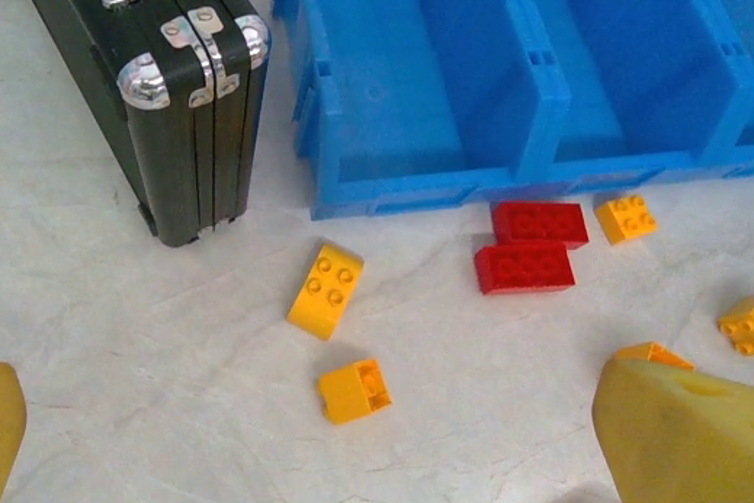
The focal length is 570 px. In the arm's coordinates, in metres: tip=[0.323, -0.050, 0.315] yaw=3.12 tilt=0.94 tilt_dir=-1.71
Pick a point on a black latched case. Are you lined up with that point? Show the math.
Black latched case: at (160, 37)
Where the gripper would land if lowered vertically: (232, 450)
Error right in the image ≈ -0.043 m
Error up in the image ≈ 0.134 m
Image right, in the arm's axes = (cos(yaw), sin(yaw)) = (cos(3.12), sin(3.12)) = (-1.000, 0.022)
Image up, in the arm's axes = (-sin(yaw), cos(yaw)) = (-0.022, -1.000)
Move = error right * image right + error up * image up = -0.043 * (-1.000, 0.022) + 0.134 * (-0.022, -1.000) = (0.040, -0.135) m
Target = tip + move = (0.323, -0.050) + (0.040, -0.135) = (0.363, -0.185) m
Distance to move = sqrt(0.040^2 + (-0.135)^2) = 0.141 m
Lined up (within 0.02 m)? 0.141 >= 0.02, so no
